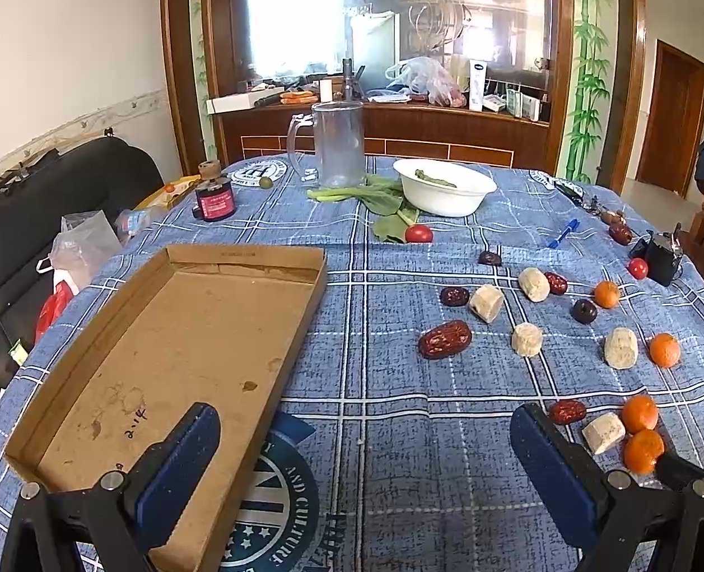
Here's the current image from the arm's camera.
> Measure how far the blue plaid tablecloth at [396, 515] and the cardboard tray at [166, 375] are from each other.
~21.1 cm.
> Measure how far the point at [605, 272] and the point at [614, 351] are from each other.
~15.3 cm.
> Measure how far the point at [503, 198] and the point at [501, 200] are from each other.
~0.7 cm.
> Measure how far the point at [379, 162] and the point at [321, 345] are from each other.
~49.0 cm.
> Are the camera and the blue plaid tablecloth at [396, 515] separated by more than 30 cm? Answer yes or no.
No.
